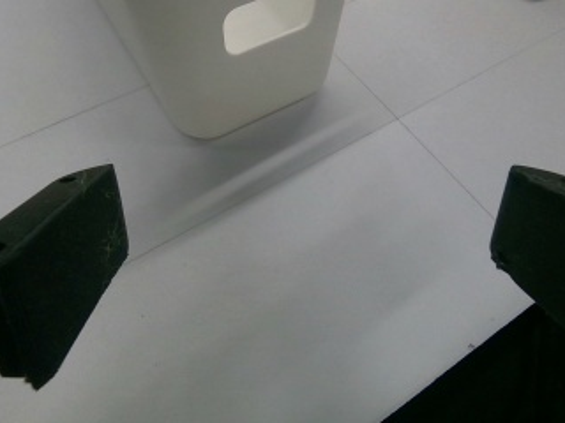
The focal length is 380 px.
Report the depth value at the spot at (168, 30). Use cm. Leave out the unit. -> 13.1
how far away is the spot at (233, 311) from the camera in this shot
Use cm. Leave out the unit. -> 15.8
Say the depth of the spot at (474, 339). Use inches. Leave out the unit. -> 6.1
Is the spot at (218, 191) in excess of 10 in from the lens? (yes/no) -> No.
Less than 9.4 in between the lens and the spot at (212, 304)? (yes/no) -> Yes.
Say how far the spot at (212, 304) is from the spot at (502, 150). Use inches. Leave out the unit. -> 6.4
